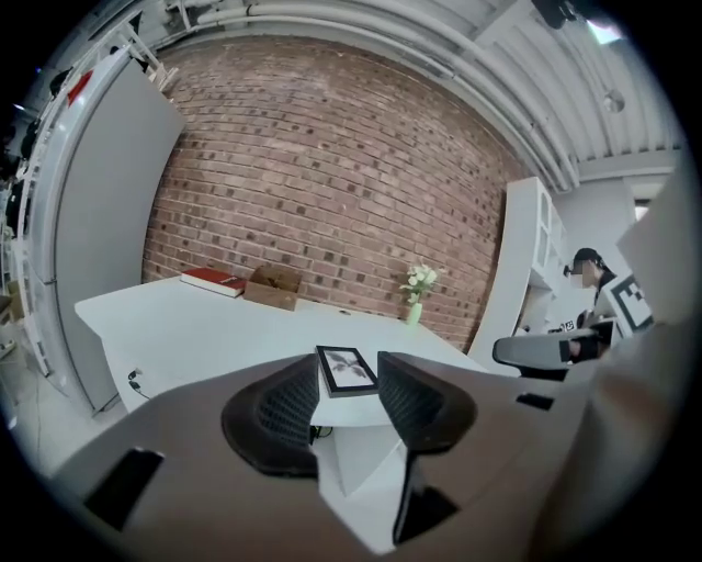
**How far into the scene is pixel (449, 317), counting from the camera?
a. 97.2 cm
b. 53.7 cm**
a. 97.2 cm

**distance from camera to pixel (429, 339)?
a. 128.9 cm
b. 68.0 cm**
b. 68.0 cm

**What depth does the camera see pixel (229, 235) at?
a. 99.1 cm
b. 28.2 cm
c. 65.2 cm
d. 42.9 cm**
c. 65.2 cm

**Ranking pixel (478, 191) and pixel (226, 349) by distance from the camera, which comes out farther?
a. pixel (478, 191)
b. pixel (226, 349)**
a. pixel (478, 191)

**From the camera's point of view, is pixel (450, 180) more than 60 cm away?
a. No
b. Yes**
b. Yes

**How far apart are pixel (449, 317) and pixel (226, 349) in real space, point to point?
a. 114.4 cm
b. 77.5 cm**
a. 114.4 cm

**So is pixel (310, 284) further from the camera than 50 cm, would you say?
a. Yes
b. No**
a. Yes

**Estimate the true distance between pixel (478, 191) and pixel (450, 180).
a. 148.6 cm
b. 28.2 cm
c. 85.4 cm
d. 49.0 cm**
b. 28.2 cm

